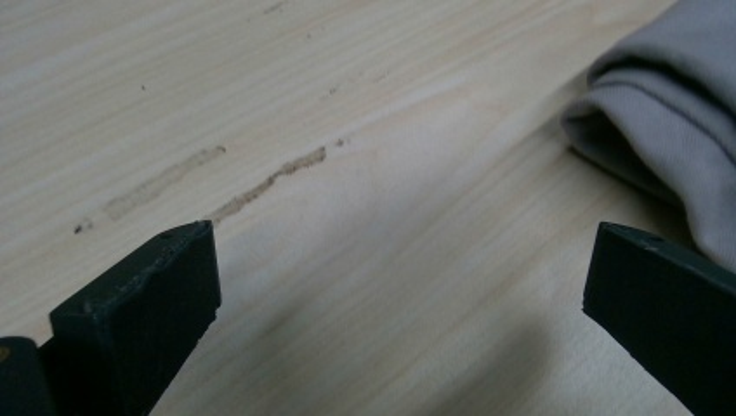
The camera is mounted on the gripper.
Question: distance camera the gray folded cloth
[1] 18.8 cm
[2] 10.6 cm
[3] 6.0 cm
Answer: [2]

